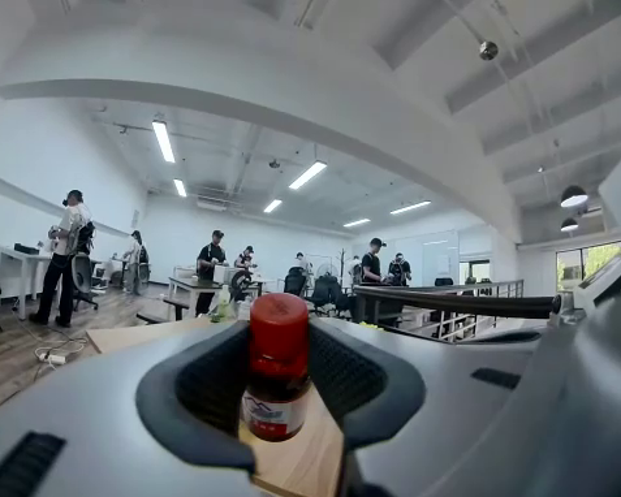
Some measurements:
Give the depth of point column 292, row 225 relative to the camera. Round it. About 565cm.
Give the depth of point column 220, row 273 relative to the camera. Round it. About 256cm.
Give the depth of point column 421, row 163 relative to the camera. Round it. About 184cm.
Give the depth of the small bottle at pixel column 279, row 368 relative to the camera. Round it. About 10cm.
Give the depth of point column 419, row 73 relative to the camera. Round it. About 190cm.
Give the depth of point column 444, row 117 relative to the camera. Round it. About 244cm.
